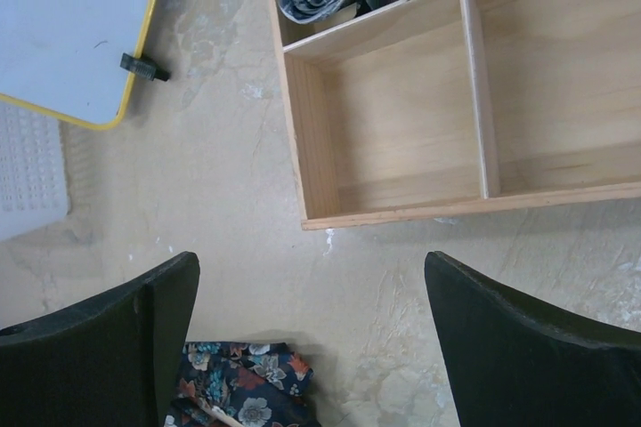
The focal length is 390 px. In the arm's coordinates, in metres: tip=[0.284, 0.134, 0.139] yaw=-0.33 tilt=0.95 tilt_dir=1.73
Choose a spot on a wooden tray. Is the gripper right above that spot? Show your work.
Wooden tray: pixel (484, 106)
Where the gripper would land: (419, 228)
Gap right in the picture ≈ 0.044 m
Gap up in the picture ≈ 0.069 m
Picture right, in the arm's axes = (cos(yaw), sin(yaw)) = (cos(-0.33), sin(-0.33)) = (0.946, -0.324)
Picture up, in the arm's axes = (-sin(yaw), cos(yaw)) = (0.324, 0.946)
Move = gap right · picture right + gap up · picture up = 0.044 · (0.946, -0.324) + 0.069 · (0.324, 0.946) = (0.064, 0.051) m
New position = tip + move = (0.284, 0.134) + (0.064, 0.051) = (0.348, 0.185) m
Length of the move = √(0.064² + 0.051²) = 0.082 m
Lined up (within 0.02 m)? 0.082 ≥ 0.02, so no
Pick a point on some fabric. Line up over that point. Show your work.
Fabric: pixel (243, 380)
Where the gripper would land: (419, 228)
Gap right in the picture ≈ -0.131 m
Gap up in the picture ≈ -0.129 m
Picture right, in the arm's axes = (cos(yaw), sin(yaw)) = (cos(-0.33), sin(-0.33)) = (0.946, -0.324)
Picture up, in the arm's axes = (-sin(yaw), cos(yaw)) = (0.324, 0.946)
Move = gap right · picture right + gap up · picture up = -0.131 · (0.946, -0.324) + (-0.129) · (0.324, 0.946) = (-0.166, -0.080) m
New position = tip + move = (0.284, 0.134) + (-0.166, -0.080) = (0.118, 0.054) m
Length of the move = √((-0.166)² + (-0.080)²) = 0.184 m
Already lined up (within 0.02 m)? 0.184 ≥ 0.02, so no
